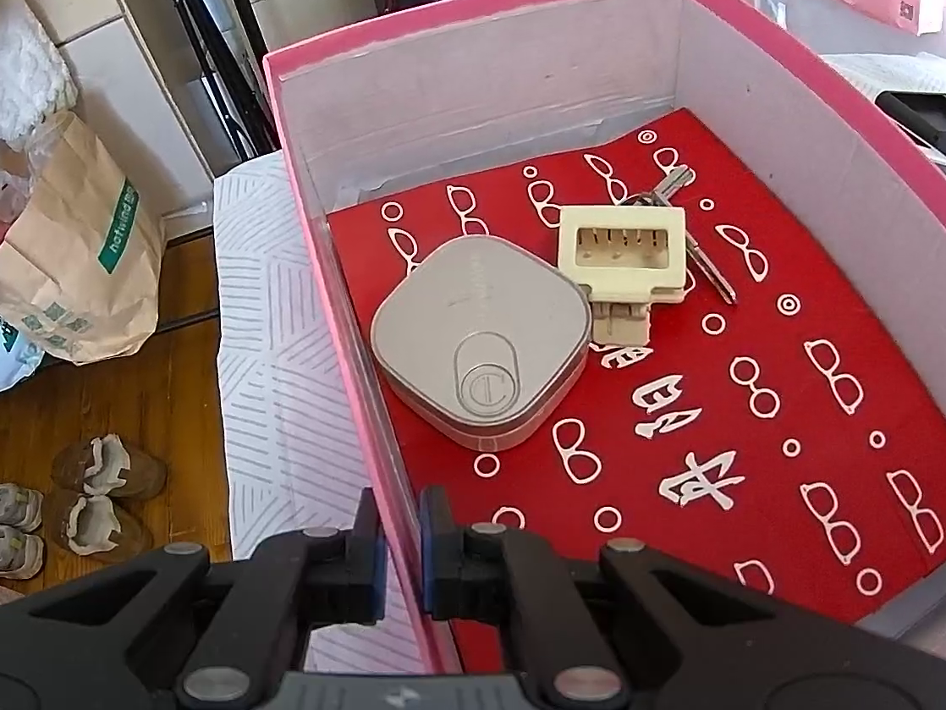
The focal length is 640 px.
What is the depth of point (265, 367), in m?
0.288
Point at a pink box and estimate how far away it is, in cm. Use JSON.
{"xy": [475, 18], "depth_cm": 24.7}
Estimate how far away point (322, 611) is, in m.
0.099
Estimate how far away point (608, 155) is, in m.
0.301
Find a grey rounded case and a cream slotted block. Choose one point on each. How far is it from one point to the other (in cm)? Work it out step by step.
Grey rounded case: at (480, 349), depth ~ 23.6 cm
Cream slotted block: at (624, 245), depth ~ 24.3 cm
Difference in the image plane ~ 7.4 cm
Depth difference = 24.3 - 23.6 = 0.7 cm
Total distance = sqrt(difference in the image plane**2 + depth difference**2) = sqrt(7.4**2 + 0.7**2) = 7.4 cm
